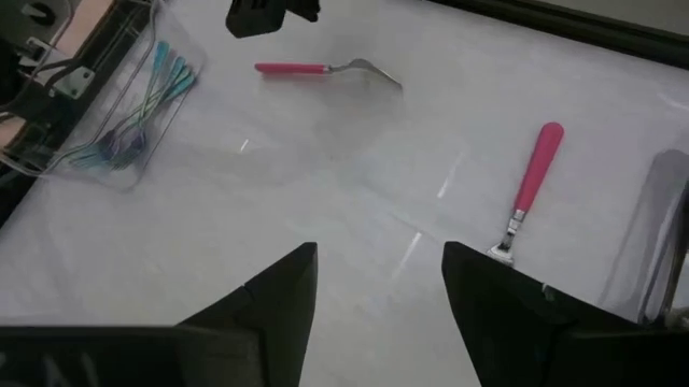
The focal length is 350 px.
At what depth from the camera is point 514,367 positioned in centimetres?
7.0

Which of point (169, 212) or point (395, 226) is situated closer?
point (395, 226)

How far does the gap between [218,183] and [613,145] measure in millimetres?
419

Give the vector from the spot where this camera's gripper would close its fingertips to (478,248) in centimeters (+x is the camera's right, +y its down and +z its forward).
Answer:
(11.4, 3.2, 21.7)

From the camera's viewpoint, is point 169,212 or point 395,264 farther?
point 169,212

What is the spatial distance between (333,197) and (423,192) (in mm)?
96

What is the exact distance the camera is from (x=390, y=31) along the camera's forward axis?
0.419 m

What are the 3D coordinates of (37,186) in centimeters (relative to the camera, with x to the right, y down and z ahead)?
(-45.6, -1.4, 50.7)

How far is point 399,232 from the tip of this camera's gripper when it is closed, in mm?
245

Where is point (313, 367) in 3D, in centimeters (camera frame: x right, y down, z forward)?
(-3.1, 16.7, 33.6)

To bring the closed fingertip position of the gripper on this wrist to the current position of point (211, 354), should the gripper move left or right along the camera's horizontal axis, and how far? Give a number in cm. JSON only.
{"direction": "left", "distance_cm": 2.6}

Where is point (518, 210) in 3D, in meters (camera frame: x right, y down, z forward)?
(0.158, 0.013, 0.317)

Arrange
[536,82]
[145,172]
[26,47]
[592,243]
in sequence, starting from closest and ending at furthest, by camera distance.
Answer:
[592,243]
[536,82]
[145,172]
[26,47]

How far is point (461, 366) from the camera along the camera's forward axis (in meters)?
0.303

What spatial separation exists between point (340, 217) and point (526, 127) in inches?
8.24

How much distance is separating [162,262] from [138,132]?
0.611 ft

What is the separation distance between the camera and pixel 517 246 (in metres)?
0.317

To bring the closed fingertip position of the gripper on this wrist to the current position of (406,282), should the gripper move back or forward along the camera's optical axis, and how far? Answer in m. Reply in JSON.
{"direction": "forward", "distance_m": 0.225}

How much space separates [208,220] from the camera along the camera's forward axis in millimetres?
412

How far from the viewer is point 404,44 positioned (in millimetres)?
409

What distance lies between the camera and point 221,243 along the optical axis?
15.75 inches

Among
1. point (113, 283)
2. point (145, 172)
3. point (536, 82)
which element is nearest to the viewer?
point (536, 82)

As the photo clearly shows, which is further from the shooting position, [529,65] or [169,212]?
[169,212]

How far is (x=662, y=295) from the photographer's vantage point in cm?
27.3

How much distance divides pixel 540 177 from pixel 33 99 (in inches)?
25.59

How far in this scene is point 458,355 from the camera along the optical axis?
0.306 m

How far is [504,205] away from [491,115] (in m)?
0.097
